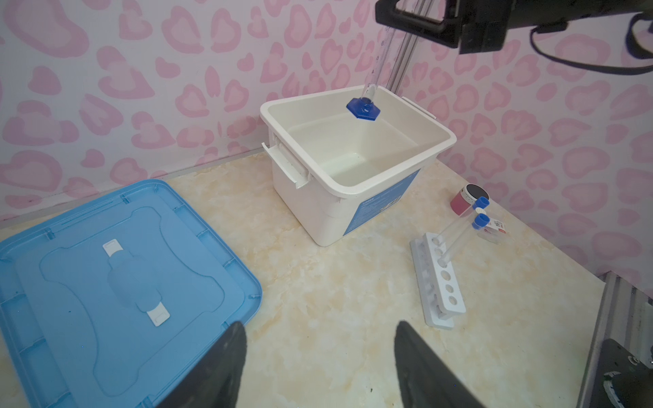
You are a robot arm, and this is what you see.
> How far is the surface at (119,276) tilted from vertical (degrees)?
90°
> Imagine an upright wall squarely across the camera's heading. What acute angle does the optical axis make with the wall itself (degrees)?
44°
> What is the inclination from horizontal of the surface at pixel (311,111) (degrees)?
87°
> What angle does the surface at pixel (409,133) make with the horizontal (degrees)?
81°
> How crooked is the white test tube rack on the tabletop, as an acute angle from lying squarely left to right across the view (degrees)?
90°
